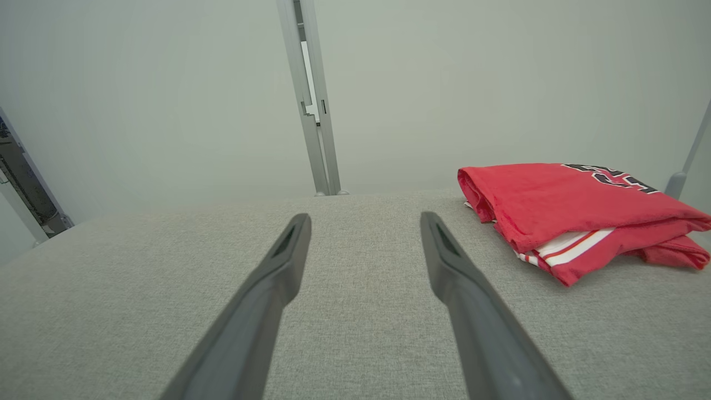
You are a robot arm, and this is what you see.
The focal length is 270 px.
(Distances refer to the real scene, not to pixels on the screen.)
> Between the spot at (542, 215) and the spot at (305, 332), what's the distance? No need to be exact. Don't use digits.
eleven inches
> From the viewpoint of this shot, is the spot at (304, 235) under 2.4 inches away?
no
> How far off is the spot at (305, 332) from whoever took this picture? No need to be exact. Don't use digits.
ten inches
> Relative to the spot at (347, 353), how far back does the spot at (378, 298) sit? No need to be exact. Don't use digits.
two inches
